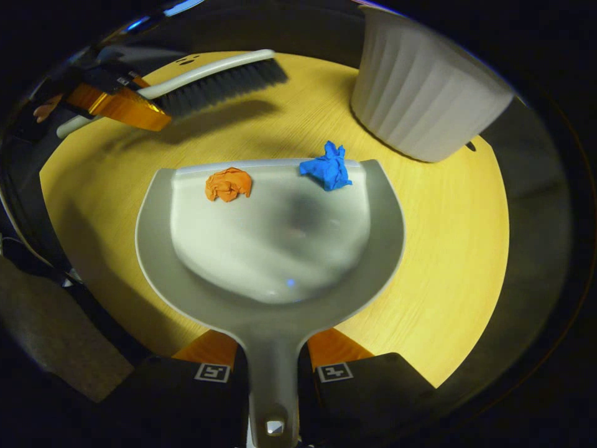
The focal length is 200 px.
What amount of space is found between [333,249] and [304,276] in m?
0.037

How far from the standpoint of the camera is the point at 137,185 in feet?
0.645

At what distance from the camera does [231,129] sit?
234mm

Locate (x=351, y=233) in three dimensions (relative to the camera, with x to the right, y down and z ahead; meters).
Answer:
(0.048, 0.009, 0.175)

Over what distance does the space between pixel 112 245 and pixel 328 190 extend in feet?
0.879

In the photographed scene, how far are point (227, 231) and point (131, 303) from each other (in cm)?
15.7

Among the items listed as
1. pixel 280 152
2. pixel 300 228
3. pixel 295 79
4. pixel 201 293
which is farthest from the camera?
pixel 295 79

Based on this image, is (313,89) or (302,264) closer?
(302,264)

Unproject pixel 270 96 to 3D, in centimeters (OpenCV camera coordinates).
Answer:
(-3.7, -23.9, 26.5)

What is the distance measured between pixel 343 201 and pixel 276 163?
2.97 inches

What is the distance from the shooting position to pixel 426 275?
0.605ft

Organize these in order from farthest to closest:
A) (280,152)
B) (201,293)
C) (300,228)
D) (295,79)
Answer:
(295,79) > (280,152) > (300,228) > (201,293)

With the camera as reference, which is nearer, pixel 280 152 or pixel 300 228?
pixel 300 228

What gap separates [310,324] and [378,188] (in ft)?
0.469

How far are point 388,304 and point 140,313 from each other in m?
0.268

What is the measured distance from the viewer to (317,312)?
12.6cm

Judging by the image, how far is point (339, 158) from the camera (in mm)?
177

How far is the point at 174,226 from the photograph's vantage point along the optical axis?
16.5 centimetres

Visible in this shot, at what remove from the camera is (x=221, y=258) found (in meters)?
0.161

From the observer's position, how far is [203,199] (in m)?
0.176

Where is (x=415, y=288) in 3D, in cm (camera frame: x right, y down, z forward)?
(13.0, 7.7, 18.0)

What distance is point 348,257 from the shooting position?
0.167 meters

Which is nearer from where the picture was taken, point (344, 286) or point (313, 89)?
point (344, 286)
